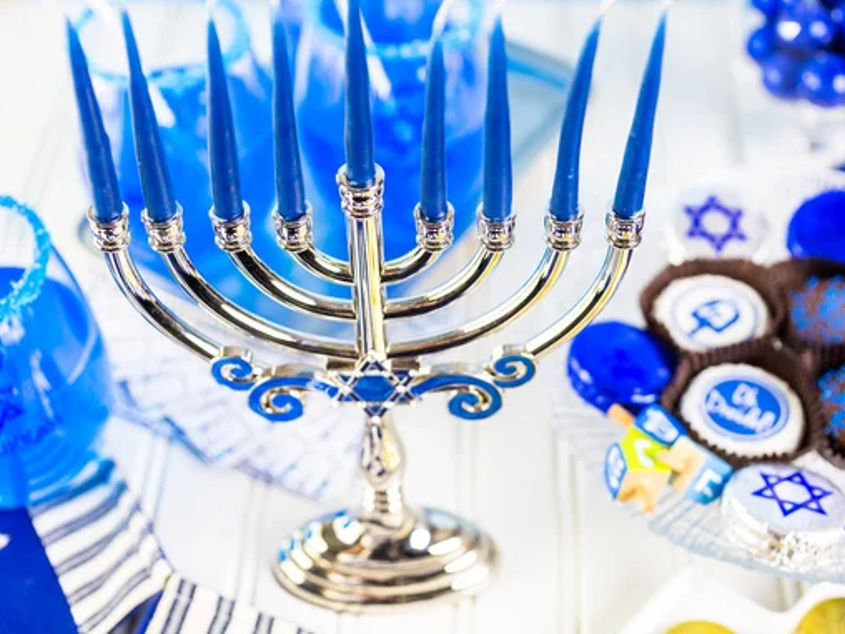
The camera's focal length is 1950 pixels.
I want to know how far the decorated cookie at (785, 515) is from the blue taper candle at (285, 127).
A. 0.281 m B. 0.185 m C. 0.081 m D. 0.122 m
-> A. 0.281 m
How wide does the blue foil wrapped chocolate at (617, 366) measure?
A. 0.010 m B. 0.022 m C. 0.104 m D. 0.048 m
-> D. 0.048 m
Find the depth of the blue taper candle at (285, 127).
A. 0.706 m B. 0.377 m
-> A. 0.706 m
